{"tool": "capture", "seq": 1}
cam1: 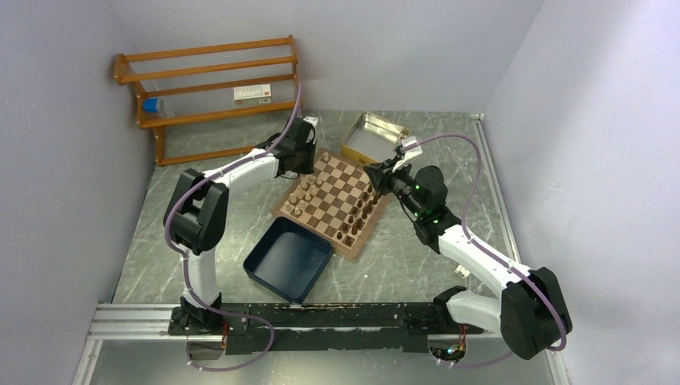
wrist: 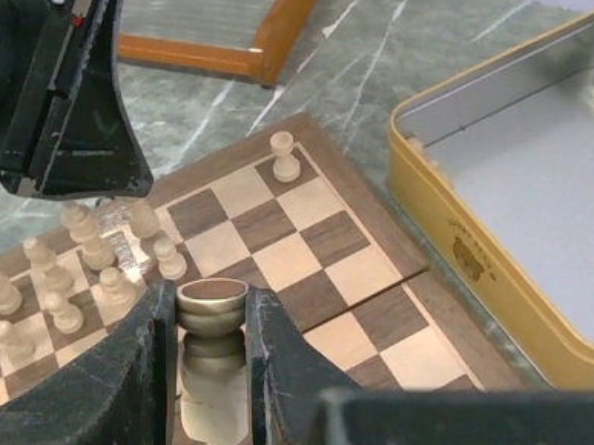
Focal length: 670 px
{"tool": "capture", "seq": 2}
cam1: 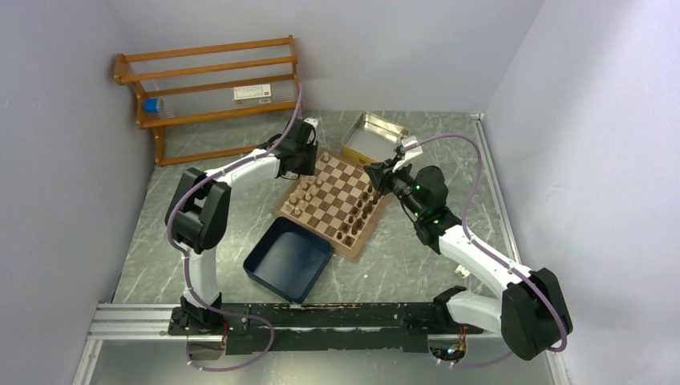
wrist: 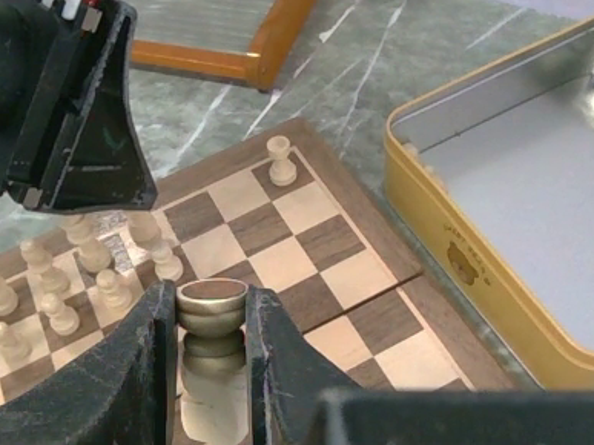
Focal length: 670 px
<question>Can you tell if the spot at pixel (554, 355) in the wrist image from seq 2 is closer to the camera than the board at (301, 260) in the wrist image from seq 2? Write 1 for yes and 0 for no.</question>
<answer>1</answer>
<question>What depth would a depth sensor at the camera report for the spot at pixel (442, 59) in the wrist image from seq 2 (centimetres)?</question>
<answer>50.5</answer>
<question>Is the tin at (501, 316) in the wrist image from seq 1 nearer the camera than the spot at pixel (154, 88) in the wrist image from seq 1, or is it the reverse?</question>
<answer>tin at (501, 316) in the wrist image from seq 1</answer>
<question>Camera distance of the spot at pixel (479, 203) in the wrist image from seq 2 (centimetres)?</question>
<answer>42.1</answer>
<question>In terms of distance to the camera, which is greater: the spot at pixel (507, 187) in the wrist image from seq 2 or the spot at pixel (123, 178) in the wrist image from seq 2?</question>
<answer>spot at pixel (507, 187) in the wrist image from seq 2</answer>
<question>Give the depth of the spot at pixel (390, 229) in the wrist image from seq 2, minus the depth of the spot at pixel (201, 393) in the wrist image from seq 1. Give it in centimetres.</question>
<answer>24.0</answer>
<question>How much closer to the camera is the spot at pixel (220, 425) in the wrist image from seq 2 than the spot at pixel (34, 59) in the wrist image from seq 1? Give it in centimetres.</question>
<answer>9.9</answer>
